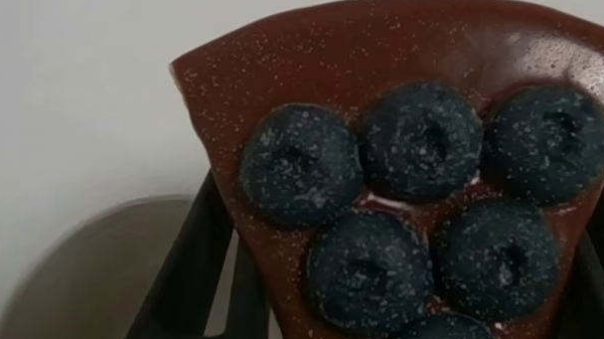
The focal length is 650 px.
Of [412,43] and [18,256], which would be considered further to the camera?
[18,256]

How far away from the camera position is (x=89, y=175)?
0.960 feet

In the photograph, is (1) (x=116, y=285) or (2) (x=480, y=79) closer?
(2) (x=480, y=79)

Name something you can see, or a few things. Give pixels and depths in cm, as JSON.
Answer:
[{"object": "cake slice", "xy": [418, 211], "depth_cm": 8.4}]

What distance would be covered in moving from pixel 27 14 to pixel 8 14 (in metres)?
0.010

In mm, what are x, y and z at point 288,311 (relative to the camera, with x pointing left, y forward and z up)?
(2, 86, -18)

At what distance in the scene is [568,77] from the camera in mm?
80

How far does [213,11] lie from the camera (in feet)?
1.004

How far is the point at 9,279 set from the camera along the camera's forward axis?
28.6 cm

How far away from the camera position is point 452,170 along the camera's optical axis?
0.079 meters

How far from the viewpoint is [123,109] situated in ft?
0.977

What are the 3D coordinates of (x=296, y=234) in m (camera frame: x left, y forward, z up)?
(0.001, 0.084, -0.008)

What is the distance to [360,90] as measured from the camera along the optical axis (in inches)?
3.28

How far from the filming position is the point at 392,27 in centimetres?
8.2

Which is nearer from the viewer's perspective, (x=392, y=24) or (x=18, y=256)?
(x=392, y=24)

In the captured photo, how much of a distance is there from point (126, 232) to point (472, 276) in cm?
16.9

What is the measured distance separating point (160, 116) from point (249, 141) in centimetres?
21.9
